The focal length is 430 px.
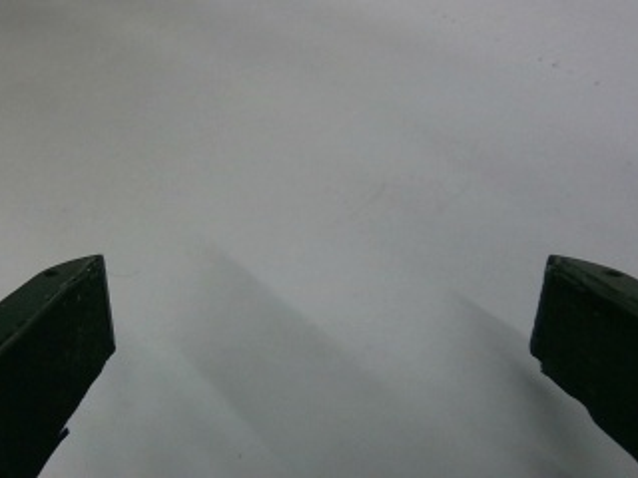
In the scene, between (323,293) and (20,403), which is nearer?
(20,403)

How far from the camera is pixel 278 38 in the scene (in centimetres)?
17.8

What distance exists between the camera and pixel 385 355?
0.113 m

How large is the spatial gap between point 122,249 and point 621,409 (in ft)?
0.417

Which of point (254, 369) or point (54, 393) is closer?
point (54, 393)

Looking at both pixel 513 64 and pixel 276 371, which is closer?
pixel 276 371

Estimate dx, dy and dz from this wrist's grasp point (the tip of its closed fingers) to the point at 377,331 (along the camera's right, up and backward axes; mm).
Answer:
(17, -16, -3)

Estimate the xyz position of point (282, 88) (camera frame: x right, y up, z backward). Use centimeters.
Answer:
(-1.4, 5.7, -16.3)

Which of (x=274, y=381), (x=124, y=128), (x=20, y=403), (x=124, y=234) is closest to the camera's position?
(x=20, y=403)

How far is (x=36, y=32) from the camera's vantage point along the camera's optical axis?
0.634ft

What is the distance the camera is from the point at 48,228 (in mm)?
137

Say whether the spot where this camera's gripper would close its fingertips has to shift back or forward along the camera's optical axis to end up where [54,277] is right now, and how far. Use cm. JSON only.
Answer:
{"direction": "back", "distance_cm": 3.9}

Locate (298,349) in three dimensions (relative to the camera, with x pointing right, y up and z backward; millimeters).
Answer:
(-6, -29, -114)

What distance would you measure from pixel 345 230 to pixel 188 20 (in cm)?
12.9

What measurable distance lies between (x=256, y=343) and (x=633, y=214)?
112mm

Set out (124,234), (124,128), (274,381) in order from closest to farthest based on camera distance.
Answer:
(274,381), (124,234), (124,128)

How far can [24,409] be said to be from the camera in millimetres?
59

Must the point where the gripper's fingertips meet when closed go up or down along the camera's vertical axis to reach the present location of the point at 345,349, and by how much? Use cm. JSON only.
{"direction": "down", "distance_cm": 2.0}

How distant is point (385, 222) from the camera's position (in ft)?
0.434

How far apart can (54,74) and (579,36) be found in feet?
0.687

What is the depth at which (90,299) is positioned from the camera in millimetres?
79

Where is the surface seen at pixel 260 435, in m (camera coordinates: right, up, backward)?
(-0.014, -0.048, -0.105)

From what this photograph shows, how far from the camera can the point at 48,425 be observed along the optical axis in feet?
0.211

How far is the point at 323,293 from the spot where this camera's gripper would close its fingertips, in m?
0.012

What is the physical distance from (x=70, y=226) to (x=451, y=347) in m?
0.123

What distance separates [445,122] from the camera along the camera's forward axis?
15.0 centimetres

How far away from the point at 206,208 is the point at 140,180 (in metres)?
0.028
